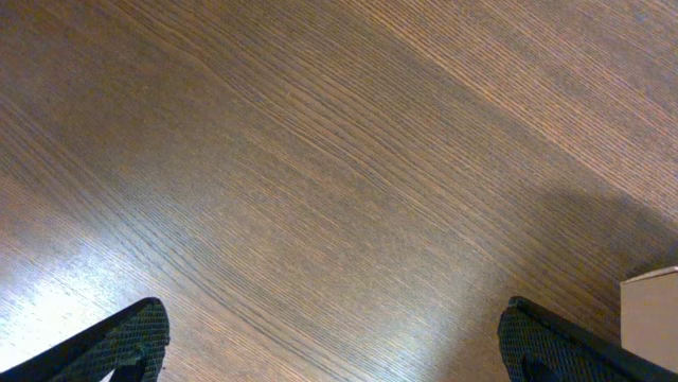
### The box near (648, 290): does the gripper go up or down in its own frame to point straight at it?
Move down.

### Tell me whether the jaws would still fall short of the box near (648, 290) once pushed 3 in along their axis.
Yes.

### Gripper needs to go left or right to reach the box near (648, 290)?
The box near (648, 290)? right.

